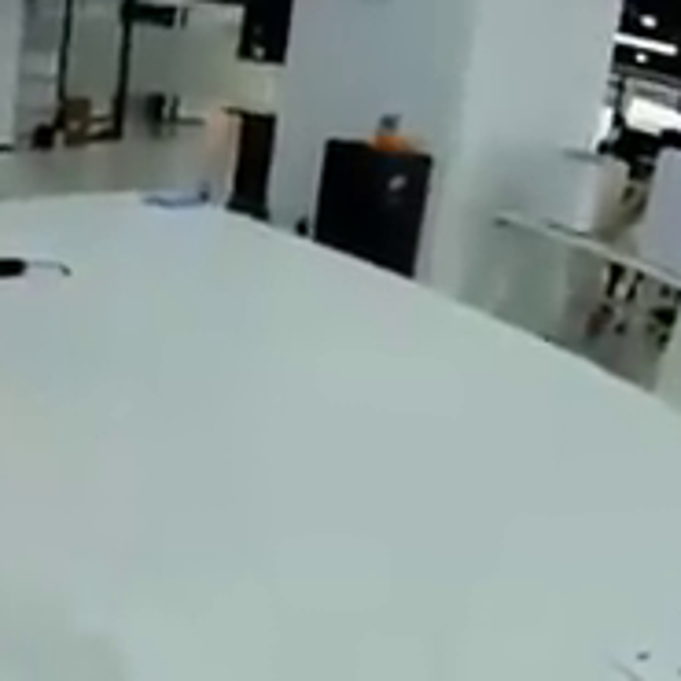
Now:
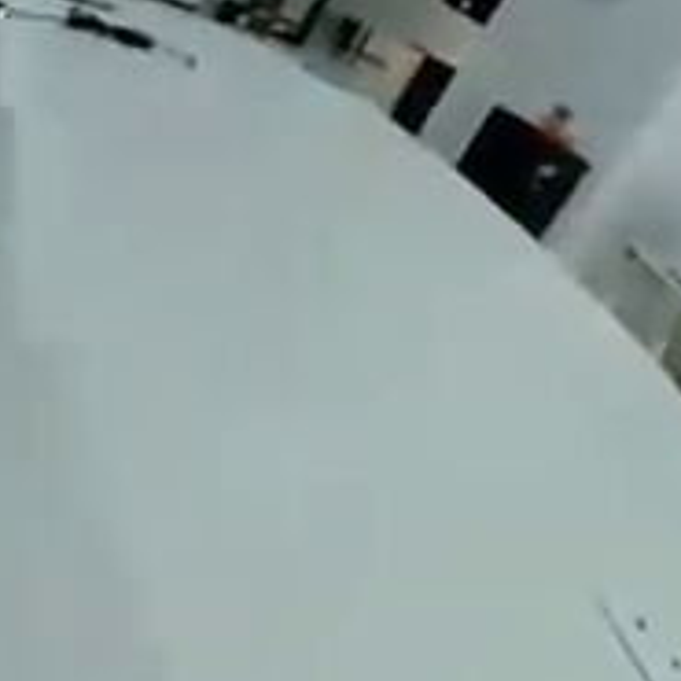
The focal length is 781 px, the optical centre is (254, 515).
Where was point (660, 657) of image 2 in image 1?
[667, 672]
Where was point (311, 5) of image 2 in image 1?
[114, 96]
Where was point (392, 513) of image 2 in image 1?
[423, 676]
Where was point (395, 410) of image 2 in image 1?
[388, 574]
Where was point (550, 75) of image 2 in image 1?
[363, 89]
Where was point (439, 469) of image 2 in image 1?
[441, 610]
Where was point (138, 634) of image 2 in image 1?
out of view
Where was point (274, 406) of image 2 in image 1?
[302, 632]
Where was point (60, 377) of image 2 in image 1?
out of view
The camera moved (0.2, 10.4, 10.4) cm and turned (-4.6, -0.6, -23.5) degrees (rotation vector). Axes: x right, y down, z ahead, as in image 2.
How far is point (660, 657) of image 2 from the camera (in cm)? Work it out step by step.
Same point in image 1: (667, 672)
Lens distortion: too large to triangulate
Depth by eye ≈ 43.5 cm
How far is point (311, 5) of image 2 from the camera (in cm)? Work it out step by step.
Same point in image 1: (114, 96)
Lens distortion: too large to triangulate
Depth by eye ≈ 525.1 cm
